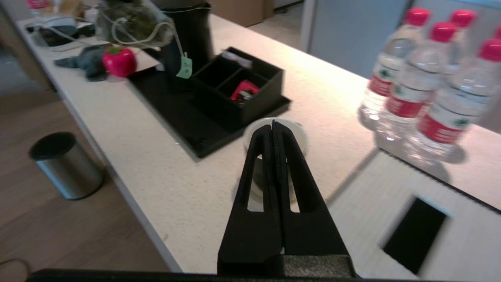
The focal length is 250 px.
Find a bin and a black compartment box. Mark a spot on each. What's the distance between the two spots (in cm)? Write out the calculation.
Bin: pixel (65, 165), depth ≈ 128.8 cm
Black compartment box: pixel (250, 103), depth ≈ 47.5 cm
Offset in the image plane ≈ 97.0 cm
Depth offset = 128.8 - 47.5 = 81.3 cm
Straight-line distance = √(offset in the image plane² + depth offset²) = √(97.0² + 81.3²) = 126.6 cm
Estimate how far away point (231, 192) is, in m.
0.41
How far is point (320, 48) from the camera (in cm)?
184.9
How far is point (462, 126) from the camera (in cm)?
36.4
